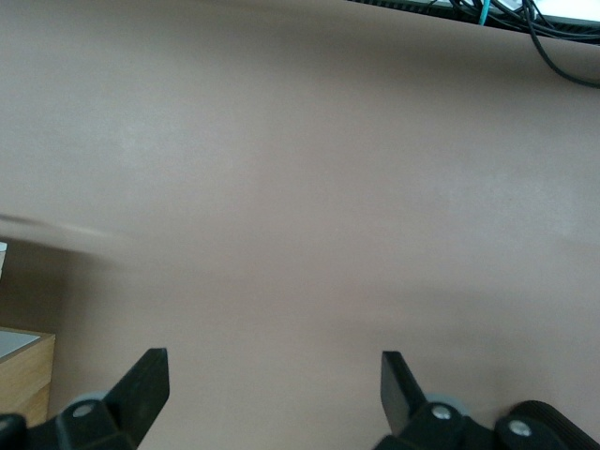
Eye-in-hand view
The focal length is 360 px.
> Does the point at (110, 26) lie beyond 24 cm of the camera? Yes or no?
Yes.
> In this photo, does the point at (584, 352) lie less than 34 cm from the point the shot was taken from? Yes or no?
No.
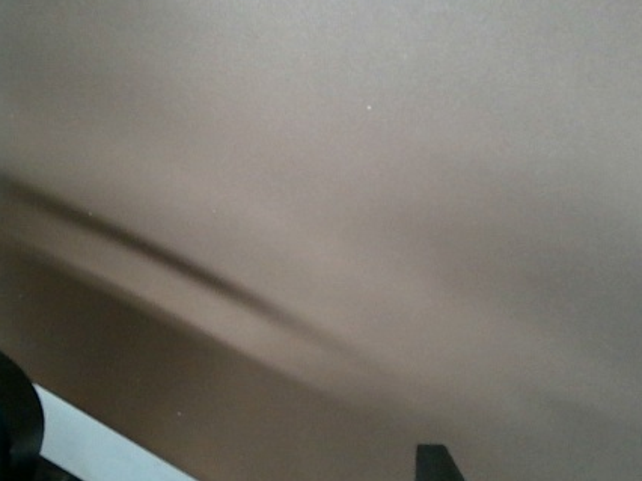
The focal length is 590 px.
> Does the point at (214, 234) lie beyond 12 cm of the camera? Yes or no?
Yes.
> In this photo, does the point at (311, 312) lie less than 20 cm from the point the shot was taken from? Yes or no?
No.
